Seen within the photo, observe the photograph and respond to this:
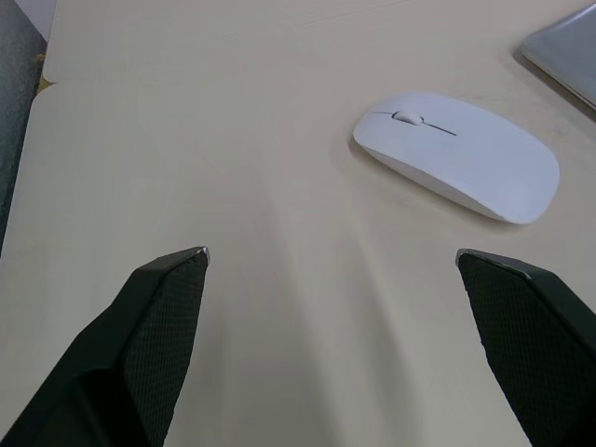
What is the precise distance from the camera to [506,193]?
0.615ft

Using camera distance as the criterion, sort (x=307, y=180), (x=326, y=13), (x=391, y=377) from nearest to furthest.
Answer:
(x=391, y=377)
(x=307, y=180)
(x=326, y=13)

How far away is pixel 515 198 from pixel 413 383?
4.24 inches

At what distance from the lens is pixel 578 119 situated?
0.23 metres

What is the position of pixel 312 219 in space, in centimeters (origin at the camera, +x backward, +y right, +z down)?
(-20.7, 0.8, -0.1)

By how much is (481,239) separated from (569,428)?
0.463 feet

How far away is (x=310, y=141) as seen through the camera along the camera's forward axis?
0.781 ft

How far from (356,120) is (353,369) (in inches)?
6.17

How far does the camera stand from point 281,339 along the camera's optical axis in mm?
172

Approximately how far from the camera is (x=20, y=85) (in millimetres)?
332

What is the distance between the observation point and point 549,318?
65 millimetres

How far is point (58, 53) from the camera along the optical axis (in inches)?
13.85

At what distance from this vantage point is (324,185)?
218mm

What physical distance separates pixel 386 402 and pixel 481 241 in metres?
0.10

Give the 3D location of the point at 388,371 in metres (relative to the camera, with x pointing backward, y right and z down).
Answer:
(-0.159, 0.040, 0.065)

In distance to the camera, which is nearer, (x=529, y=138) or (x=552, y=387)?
(x=552, y=387)

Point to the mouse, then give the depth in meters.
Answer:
(455,155), 0.197 meters

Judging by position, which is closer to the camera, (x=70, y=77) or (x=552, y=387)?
(x=552, y=387)
